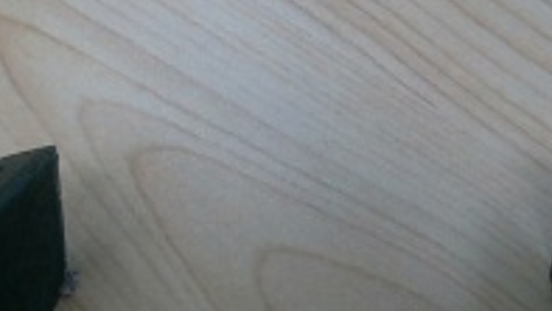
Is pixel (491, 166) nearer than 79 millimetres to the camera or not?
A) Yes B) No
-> B) No
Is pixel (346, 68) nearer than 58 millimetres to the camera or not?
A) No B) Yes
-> A) No
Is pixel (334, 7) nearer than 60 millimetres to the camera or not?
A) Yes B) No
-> B) No
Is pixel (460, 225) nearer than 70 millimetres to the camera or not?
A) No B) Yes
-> A) No
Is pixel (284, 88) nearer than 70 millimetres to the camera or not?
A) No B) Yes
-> A) No
